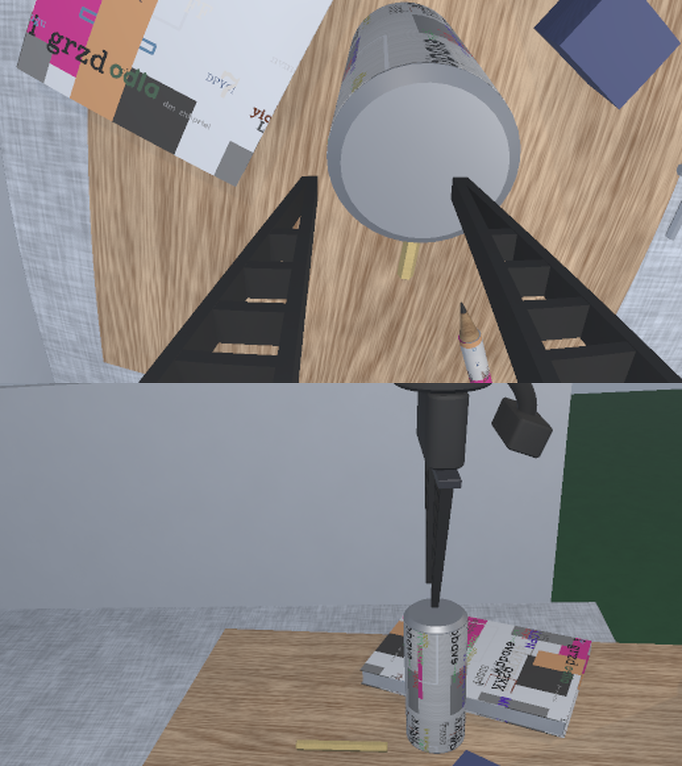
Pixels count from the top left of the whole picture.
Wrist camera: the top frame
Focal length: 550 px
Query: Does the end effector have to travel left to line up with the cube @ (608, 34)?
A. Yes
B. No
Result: B.
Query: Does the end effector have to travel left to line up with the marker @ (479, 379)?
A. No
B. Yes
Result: A.
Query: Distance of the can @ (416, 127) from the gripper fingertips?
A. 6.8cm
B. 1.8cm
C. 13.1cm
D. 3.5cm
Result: B.
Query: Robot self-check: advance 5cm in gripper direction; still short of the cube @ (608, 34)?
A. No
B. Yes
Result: B.
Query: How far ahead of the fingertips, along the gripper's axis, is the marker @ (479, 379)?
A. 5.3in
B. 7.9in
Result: A.
